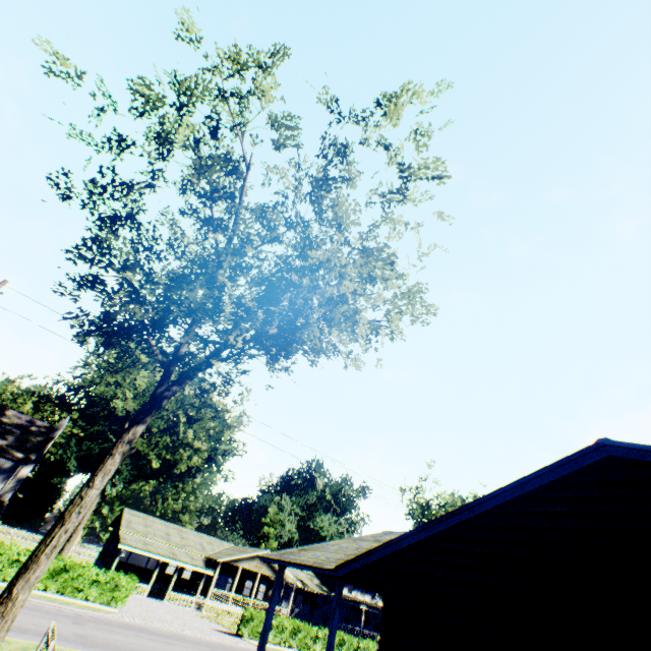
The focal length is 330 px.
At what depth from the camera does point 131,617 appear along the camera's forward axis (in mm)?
21484

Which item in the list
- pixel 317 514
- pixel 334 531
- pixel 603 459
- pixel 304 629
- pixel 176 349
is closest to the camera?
pixel 603 459

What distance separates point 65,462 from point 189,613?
129 ft

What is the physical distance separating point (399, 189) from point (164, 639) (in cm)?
2665

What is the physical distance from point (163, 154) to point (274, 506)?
69368 millimetres

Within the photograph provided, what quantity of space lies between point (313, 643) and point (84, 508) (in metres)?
32.6

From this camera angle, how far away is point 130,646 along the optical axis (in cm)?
1579

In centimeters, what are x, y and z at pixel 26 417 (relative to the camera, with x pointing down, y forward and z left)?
(996, 3522, 3230)

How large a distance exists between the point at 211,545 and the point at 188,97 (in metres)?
49.2

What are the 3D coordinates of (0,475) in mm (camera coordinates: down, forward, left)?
(13389, 29047, 29001)

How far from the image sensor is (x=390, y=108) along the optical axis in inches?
372

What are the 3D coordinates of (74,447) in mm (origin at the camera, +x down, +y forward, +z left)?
(19349, 51812, 39912)

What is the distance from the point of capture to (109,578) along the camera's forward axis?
76.0 feet

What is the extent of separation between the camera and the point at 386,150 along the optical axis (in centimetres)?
1138

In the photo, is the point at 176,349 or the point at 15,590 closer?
the point at 15,590

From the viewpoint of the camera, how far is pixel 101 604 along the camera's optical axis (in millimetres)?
22281

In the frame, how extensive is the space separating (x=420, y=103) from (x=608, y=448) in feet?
35.6

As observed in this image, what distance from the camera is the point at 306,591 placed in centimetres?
4678

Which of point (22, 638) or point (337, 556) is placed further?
point (22, 638)

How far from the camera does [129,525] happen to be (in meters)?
36.8

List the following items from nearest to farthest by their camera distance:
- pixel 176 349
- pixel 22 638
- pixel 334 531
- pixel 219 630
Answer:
pixel 176 349 < pixel 22 638 < pixel 219 630 < pixel 334 531

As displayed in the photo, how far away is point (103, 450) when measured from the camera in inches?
2195

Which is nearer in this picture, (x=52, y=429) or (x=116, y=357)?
(x=116, y=357)
